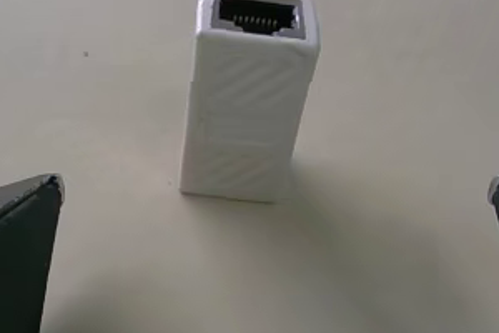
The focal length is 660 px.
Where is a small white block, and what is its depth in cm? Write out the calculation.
Location: (256, 37)
Edges: (189, 88), (305, 101)
Size in pixels = sqrt((305 - 189)^2 + (101 - 88)^2) = 117 px
Actual size: about 1.9 cm
Depth = focal length * actual size / size in pixels = 660 * 1.9 / 117 = 10.7 cm
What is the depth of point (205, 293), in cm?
11.3
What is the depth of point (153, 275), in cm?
11.4
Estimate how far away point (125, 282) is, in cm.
11.2
